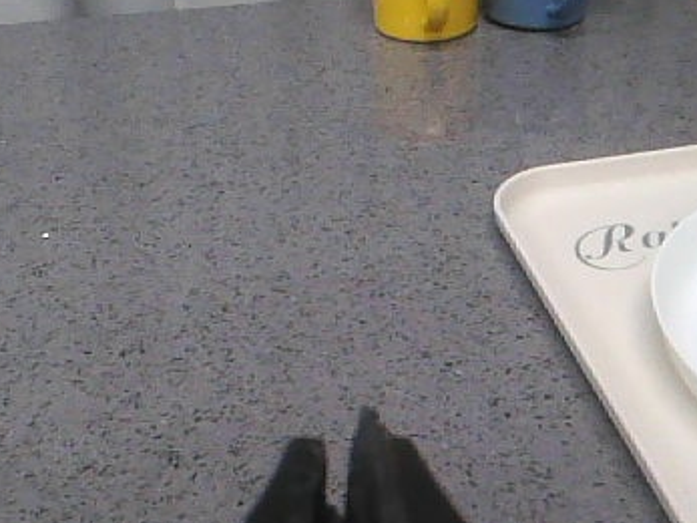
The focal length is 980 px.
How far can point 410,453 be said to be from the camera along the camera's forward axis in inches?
4.50

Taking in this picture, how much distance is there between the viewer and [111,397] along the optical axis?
0.354 m

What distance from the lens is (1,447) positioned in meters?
0.335

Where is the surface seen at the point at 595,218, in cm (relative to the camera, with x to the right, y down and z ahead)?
(11.0, -1.9, 43.7)

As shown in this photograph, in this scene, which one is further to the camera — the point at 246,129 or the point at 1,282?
the point at 246,129

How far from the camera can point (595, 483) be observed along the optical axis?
1.020 ft

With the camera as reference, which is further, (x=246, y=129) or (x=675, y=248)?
(x=246, y=129)

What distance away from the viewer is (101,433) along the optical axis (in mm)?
338

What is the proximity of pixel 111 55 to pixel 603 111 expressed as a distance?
0.305 meters

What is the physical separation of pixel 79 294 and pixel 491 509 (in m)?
0.197

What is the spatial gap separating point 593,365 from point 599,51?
315 mm

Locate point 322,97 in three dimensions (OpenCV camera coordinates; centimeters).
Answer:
(-1.5, -9.3, 56.3)

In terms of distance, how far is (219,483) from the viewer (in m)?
0.317

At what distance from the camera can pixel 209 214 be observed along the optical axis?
1.504ft

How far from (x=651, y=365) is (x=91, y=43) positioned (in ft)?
1.431

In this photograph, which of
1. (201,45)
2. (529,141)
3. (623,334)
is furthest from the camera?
(201,45)

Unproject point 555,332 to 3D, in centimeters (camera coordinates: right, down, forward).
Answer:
(7.9, 2.7, 37.5)

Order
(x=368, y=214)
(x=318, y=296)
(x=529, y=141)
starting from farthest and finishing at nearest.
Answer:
(x=529, y=141)
(x=368, y=214)
(x=318, y=296)

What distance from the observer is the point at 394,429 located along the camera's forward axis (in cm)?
33.2

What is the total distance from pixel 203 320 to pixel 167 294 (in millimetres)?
25

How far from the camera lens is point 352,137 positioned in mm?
518

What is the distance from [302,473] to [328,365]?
0.831 ft
